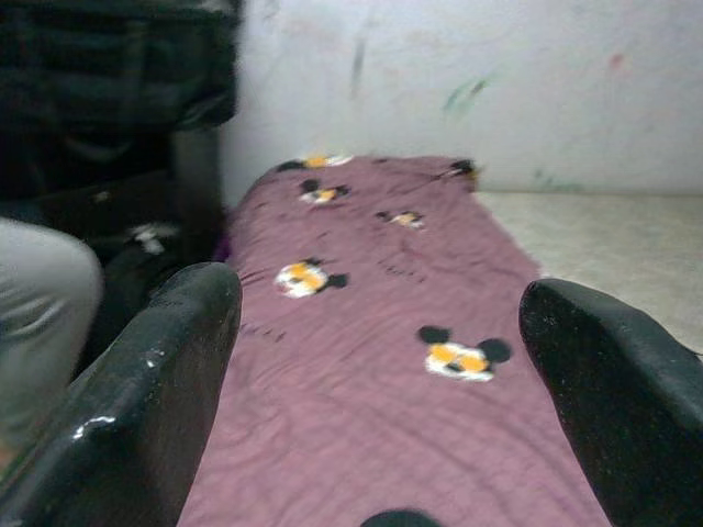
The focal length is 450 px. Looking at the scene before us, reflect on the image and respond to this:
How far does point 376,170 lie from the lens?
1269 millimetres

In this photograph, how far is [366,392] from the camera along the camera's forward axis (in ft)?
1.950

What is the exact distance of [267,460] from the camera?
1.634 feet

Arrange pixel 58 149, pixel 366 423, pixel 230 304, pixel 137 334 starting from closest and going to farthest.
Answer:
pixel 137 334, pixel 230 304, pixel 366 423, pixel 58 149

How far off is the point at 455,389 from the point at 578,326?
1.820 feet

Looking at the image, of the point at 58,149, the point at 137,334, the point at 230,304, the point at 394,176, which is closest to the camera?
the point at 137,334

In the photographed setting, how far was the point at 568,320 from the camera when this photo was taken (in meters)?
0.083

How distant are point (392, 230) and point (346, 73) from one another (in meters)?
0.504

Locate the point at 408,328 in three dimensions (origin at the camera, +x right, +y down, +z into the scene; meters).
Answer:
(0.085, 0.109, 0.717)

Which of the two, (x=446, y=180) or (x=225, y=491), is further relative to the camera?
(x=446, y=180)

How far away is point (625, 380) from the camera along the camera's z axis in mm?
67

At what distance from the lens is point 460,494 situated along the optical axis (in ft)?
1.525

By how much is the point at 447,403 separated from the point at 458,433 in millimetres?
48

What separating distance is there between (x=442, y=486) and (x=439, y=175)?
3.181 ft

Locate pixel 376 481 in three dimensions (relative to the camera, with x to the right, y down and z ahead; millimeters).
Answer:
(23, 237, 478)

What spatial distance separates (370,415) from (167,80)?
0.727 metres

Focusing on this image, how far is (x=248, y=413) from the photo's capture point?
557 mm

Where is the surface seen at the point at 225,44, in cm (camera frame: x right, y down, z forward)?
(-26.1, -43.9, 90.4)

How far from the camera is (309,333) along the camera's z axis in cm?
70.5

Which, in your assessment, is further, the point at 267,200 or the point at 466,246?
the point at 267,200

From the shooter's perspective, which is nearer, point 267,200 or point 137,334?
point 137,334

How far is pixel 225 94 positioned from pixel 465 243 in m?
0.600

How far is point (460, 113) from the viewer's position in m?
1.297
